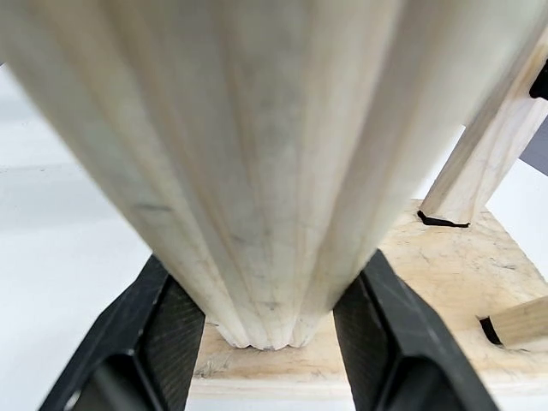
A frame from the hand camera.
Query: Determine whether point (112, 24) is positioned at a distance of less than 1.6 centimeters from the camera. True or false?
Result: False
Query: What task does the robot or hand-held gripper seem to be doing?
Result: It seems to be putting together or handling parts of a wooden structure.
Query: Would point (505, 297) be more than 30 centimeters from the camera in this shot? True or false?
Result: False
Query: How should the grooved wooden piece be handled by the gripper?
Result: Grip it firmly by its opposite sides.
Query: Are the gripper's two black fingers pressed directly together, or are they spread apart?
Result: They are spread apart, with wood between them.
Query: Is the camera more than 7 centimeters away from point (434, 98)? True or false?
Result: False
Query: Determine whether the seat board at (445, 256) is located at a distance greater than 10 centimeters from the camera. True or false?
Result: True
